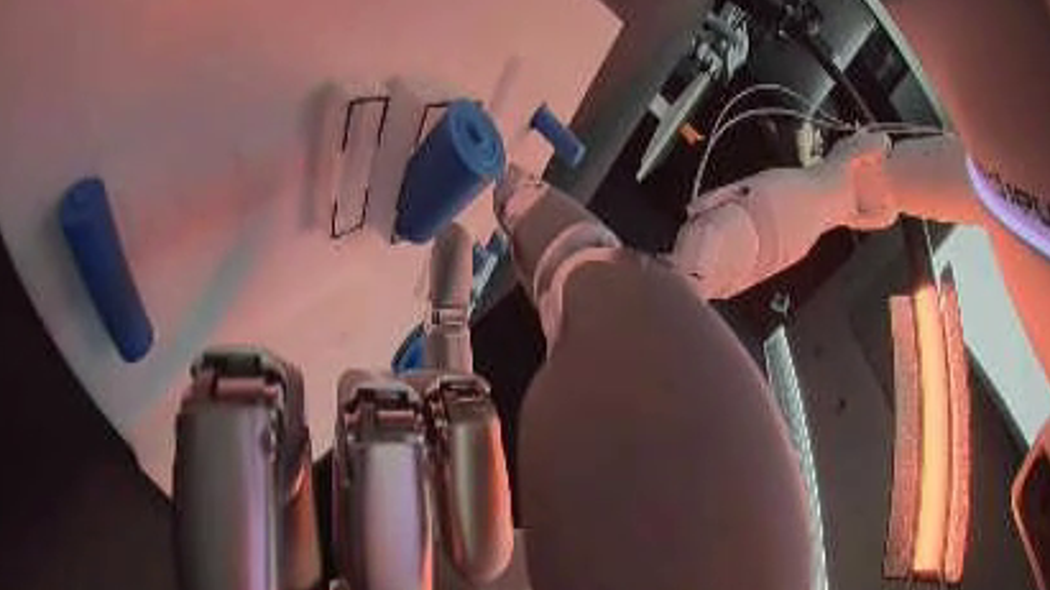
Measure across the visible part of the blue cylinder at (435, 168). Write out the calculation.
Actual span ≈ 2.9 cm
Endpoints: (417, 150), (468, 201)
Span in pixels = sqrt((468 - 417)^2 + (201 - 150)^2) = 72 px
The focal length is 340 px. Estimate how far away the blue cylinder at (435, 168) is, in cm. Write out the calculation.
Distance = focal length * actual span / span in pixels = 340 * 2.9 / 72 = 13.7 cm
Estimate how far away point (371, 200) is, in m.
0.144
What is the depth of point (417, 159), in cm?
14.0
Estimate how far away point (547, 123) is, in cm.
22.9
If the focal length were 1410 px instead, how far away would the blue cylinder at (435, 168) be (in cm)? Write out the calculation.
Distance = focal length * actual span / span in pixels = 1410 * 2.9 / 72 = 56.8 cm
